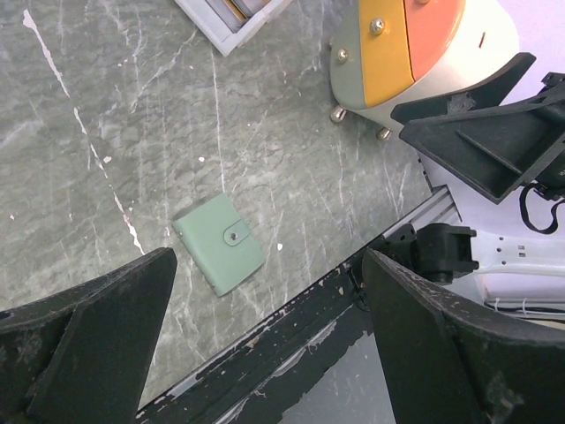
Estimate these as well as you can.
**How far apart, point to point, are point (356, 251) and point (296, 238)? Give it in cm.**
12.6 cm

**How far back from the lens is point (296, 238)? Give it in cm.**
51.0 cm

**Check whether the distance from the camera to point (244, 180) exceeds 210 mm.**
yep

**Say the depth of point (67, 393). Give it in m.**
0.084 m

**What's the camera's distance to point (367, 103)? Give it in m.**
0.517 m

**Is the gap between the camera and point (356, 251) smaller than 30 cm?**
nope

